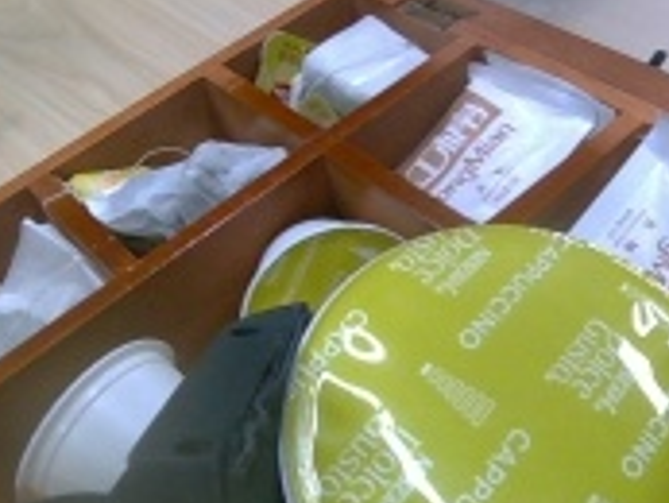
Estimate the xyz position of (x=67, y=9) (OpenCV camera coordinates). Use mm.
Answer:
(-130, -120, 453)

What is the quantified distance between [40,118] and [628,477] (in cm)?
35.5

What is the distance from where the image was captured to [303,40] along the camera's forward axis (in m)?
0.30

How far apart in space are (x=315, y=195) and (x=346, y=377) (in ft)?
0.54

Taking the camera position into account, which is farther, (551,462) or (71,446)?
(71,446)

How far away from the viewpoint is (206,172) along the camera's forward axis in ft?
0.84

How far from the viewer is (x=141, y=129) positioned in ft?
0.93

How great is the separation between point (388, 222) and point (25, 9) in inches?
12.11

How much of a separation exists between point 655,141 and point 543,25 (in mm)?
74

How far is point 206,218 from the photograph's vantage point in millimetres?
237

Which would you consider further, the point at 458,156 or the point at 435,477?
the point at 458,156

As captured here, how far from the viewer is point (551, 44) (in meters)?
0.26

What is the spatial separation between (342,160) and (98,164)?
0.277ft

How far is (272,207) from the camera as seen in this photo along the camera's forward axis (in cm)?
24.1

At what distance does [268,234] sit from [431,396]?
16.2 centimetres

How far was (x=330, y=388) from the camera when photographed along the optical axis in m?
0.09

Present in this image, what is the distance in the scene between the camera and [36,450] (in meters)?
0.20

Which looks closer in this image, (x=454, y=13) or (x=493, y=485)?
(x=493, y=485)

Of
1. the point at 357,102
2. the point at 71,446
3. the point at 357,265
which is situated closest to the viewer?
the point at 71,446

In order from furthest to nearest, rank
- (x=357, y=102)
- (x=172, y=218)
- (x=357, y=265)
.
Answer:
(x=357, y=102)
(x=172, y=218)
(x=357, y=265)

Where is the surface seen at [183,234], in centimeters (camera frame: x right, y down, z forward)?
(-3.9, -0.4, 23.4)

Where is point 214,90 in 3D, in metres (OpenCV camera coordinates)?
(-0.037, -0.052, 0.286)

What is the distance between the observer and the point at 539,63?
248 mm
